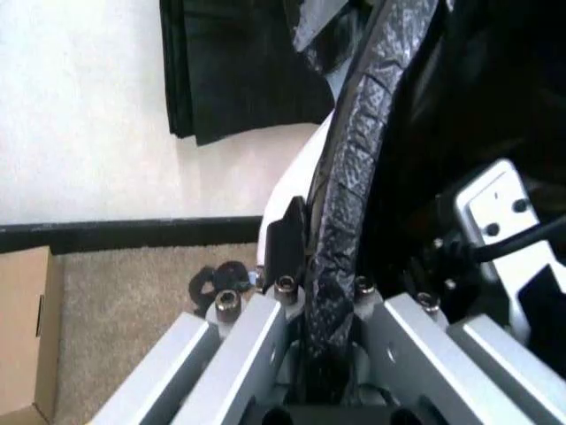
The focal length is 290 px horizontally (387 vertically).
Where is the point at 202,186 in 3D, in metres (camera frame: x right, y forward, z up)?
(-0.142, 0.506, 0.037)

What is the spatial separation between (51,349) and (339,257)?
0.469 metres

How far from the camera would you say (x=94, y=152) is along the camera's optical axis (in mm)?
423

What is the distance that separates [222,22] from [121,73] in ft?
0.512

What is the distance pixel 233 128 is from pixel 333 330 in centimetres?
34.6

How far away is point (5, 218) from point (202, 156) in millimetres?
312

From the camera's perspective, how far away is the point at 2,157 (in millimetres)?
393

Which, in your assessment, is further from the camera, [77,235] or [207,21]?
[77,235]

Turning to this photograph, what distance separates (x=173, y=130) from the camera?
38.0cm

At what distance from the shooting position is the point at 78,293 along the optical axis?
0.461 metres

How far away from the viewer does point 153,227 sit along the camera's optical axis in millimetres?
520

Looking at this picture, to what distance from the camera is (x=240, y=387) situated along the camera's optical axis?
0.062 m

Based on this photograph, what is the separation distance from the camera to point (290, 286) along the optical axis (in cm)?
9.4

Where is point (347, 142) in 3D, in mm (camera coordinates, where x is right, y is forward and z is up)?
(19, 82, 15)

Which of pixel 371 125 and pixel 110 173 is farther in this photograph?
pixel 110 173

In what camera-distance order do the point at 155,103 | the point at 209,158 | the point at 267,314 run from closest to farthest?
the point at 267,314, the point at 155,103, the point at 209,158

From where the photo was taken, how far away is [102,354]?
1.368 ft

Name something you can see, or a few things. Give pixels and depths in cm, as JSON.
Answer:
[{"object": "bag", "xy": [354, 169], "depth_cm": 8.2}]
